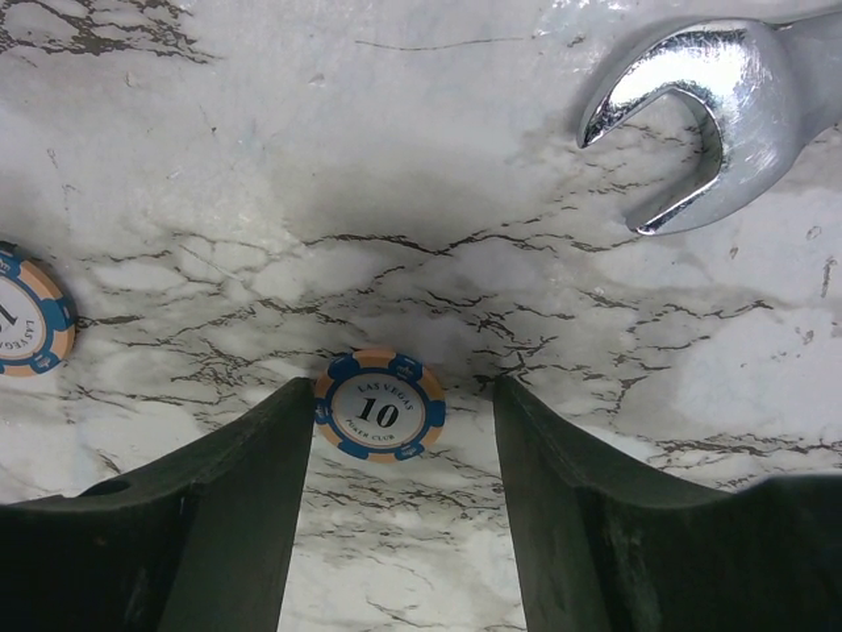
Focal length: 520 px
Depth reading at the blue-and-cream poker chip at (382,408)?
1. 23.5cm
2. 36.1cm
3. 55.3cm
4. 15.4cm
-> 4.
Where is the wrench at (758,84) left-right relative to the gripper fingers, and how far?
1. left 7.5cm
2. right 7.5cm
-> 2.
